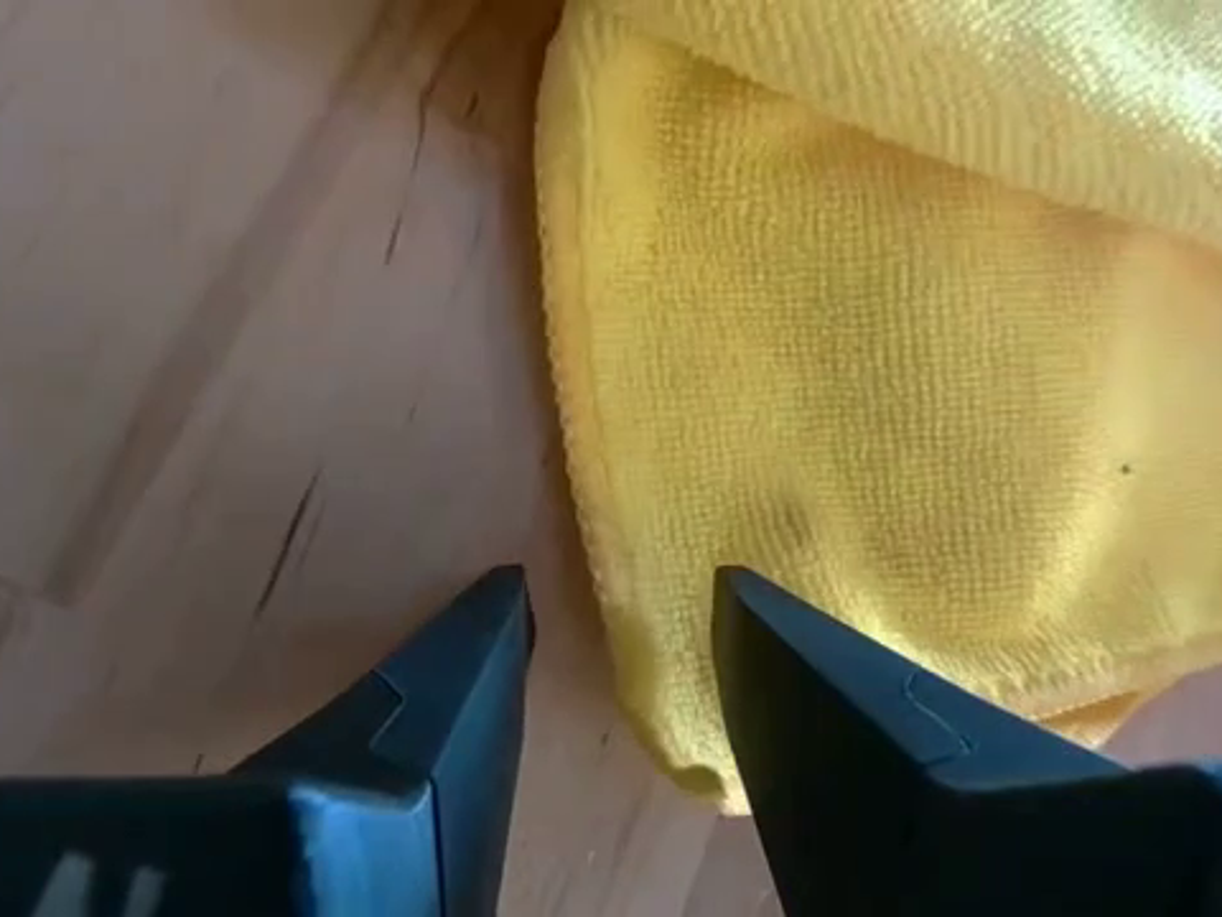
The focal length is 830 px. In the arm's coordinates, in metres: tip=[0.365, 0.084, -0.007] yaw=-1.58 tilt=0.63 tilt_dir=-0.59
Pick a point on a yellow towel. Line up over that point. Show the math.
Yellow towel: pixel (892, 347)
Going straight down, the gripper lands at: (622, 602)
Gap right in the picture ~ 0.043 m
Gap up in the picture ~ 0.037 m
Picture right, in the arm's axes = (cos(yaw), sin(yaw)) = (cos(-1.58), sin(-1.58)) = (-0.009, -1.000)
Picture up, in the arm's axes = (-sin(yaw), cos(yaw)) = (1.000, -0.009)
Move = gap right * picture right + gap up * picture up = 0.043 * (-0.009, -1.000) + 0.037 * (1.000, -0.009) = (0.037, -0.043) m
Goal = tip + move = (0.365, 0.084) + (0.037, -0.043) = (0.402, 0.041) m
Length of the move = sqrt(0.037**2 + (-0.043)**2) = 0.057 m
Already lined up (within 0.02 m)? 0.057 >= 0.02, so no
